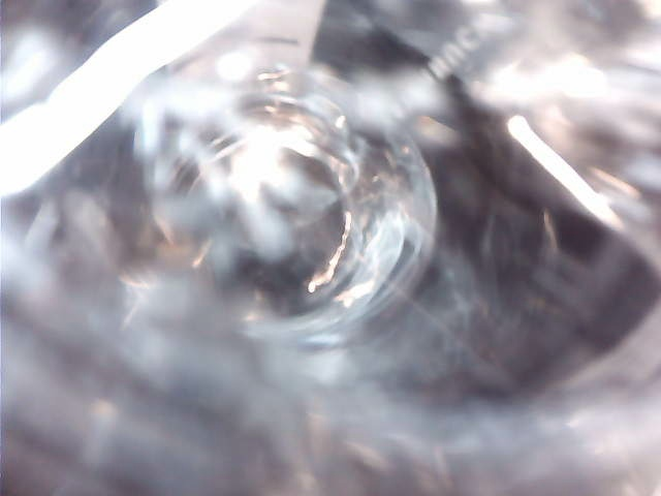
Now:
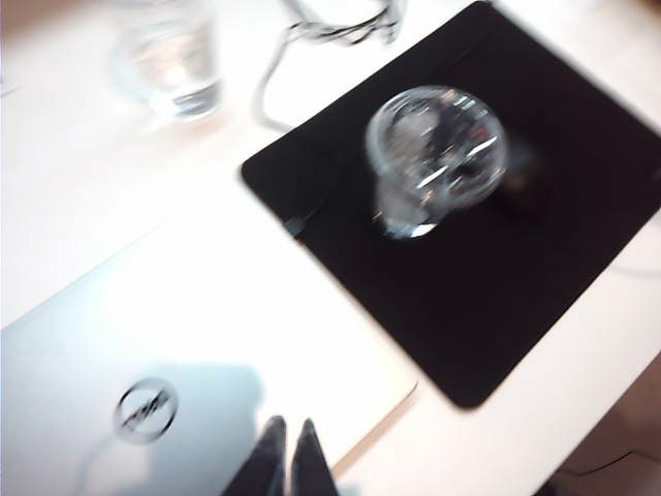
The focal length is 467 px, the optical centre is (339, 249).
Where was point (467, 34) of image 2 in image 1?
out of view
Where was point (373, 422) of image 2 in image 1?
out of view
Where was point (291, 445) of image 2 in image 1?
out of view
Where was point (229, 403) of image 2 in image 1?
out of view
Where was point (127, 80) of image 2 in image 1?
out of view
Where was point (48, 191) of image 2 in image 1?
out of view
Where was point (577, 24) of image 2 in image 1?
out of view
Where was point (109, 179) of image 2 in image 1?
out of view
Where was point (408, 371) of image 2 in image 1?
out of view
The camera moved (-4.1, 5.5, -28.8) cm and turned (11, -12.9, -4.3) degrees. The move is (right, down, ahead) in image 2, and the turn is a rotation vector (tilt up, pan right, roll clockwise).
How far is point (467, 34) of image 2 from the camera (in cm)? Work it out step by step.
Match in image 1: out of view, so can't triangulate
Depth by eye ≈ 50.5 cm
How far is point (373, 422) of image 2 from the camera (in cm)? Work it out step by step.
Match in image 1: out of view, so can't triangulate
Depth by eye ≈ 34.2 cm
